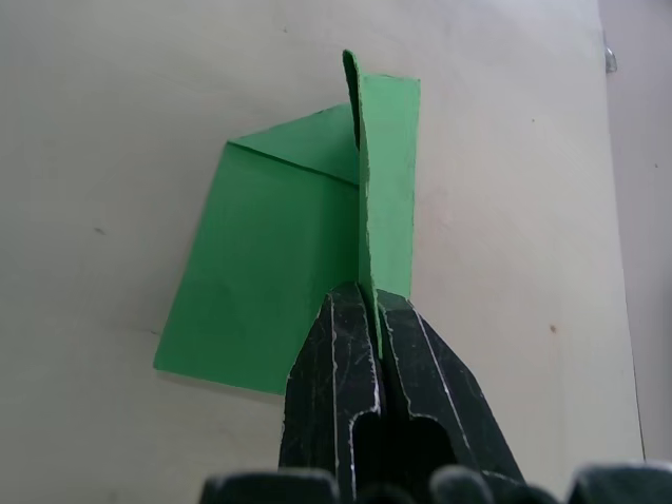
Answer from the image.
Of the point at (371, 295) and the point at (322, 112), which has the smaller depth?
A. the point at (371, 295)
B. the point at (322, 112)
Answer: A
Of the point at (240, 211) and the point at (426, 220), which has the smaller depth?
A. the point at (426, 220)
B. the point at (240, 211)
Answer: B
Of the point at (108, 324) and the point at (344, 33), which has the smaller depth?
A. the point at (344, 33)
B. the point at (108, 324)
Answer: B
